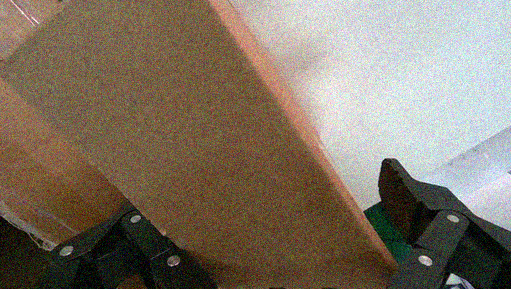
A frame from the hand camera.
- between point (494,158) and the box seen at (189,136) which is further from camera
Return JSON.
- {"value": "point (494,158)"}
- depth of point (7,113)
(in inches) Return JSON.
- {"value_in": 6.3}
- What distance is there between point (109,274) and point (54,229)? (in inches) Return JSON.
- {"value_in": 2.5}
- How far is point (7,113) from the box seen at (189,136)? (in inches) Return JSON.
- {"value_in": 5.4}
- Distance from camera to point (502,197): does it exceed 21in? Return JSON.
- {"value": true}
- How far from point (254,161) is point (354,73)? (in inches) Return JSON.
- {"value_in": 9.9}
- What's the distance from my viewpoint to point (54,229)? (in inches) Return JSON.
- {"value_in": 5.6}
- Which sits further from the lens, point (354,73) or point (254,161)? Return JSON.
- {"value": "point (354,73)"}
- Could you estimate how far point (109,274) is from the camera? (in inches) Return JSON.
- {"value_in": 3.9}
